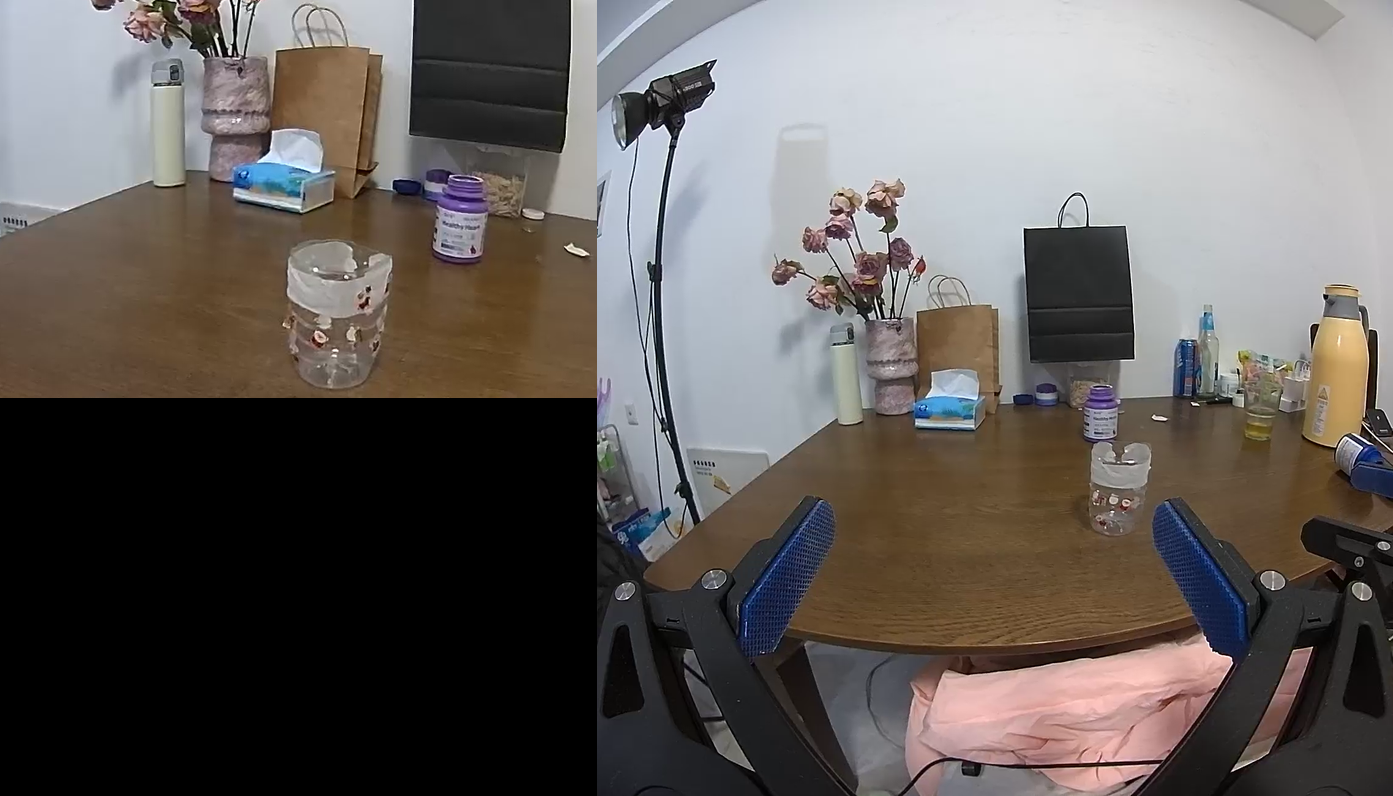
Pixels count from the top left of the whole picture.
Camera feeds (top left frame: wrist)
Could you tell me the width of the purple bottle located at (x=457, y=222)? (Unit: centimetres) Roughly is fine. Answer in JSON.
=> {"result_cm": 6}
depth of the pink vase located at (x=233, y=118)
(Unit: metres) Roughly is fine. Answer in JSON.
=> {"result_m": 0.91}
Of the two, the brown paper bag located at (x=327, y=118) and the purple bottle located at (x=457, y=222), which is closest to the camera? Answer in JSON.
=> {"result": "purple bottle"}
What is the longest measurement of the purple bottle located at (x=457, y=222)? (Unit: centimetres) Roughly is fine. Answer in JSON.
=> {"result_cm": 10}
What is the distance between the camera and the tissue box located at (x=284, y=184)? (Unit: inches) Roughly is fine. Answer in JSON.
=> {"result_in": 30}
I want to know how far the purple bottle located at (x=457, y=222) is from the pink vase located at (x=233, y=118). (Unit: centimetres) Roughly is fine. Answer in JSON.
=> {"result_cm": 50}
